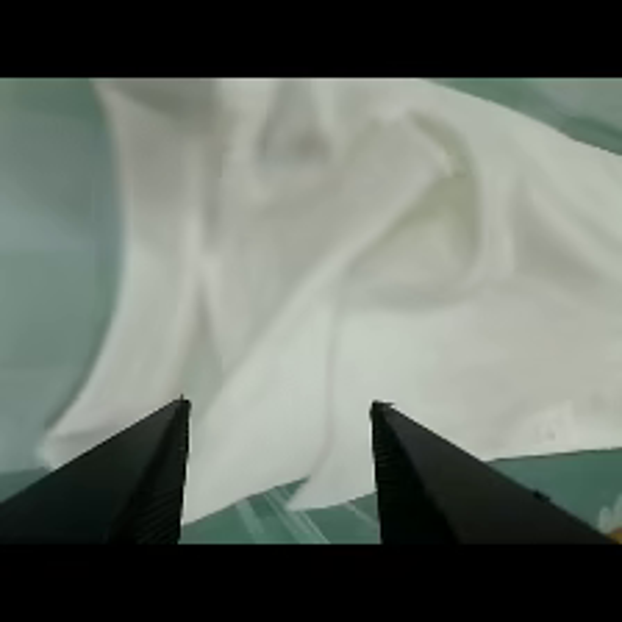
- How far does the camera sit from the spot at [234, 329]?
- 0.249 meters
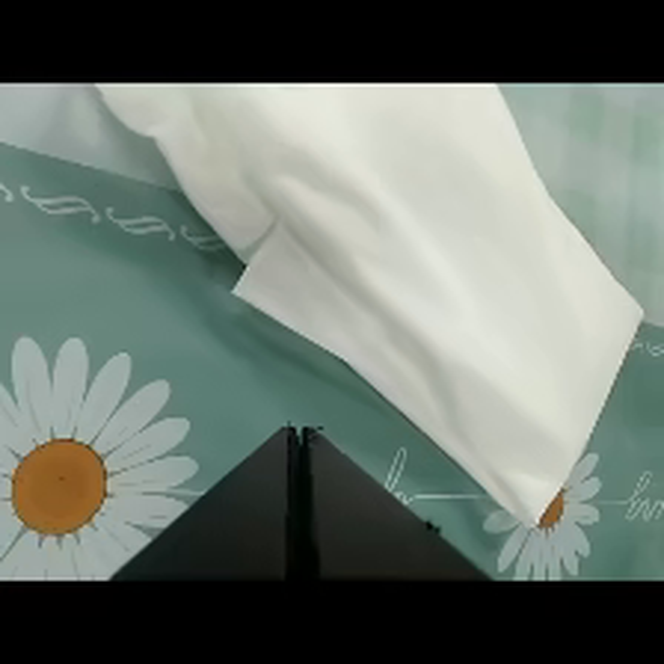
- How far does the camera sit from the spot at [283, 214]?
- 0.336 meters
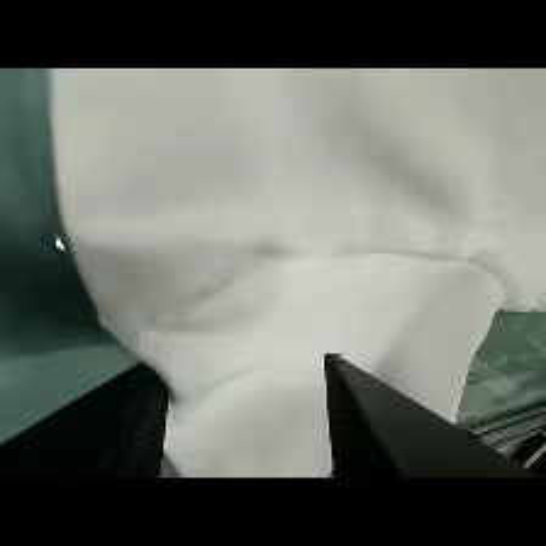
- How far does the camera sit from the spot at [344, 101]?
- 0.159 meters
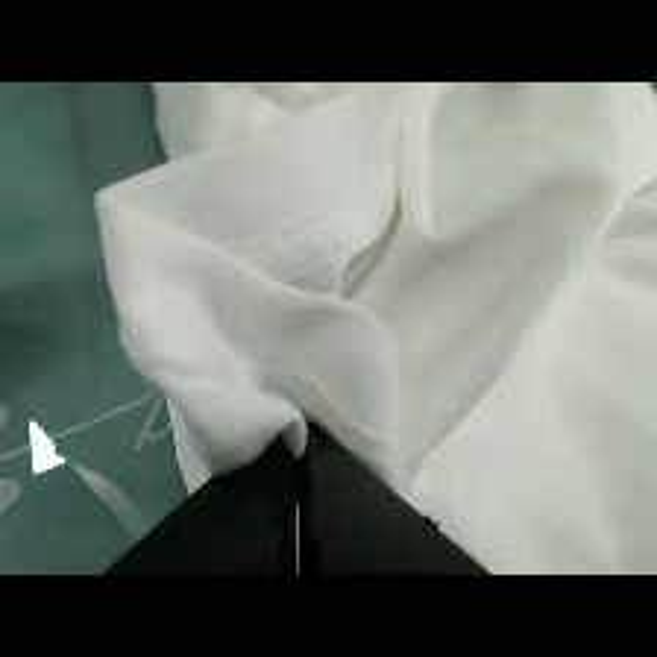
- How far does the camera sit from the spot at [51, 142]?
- 0.155 meters
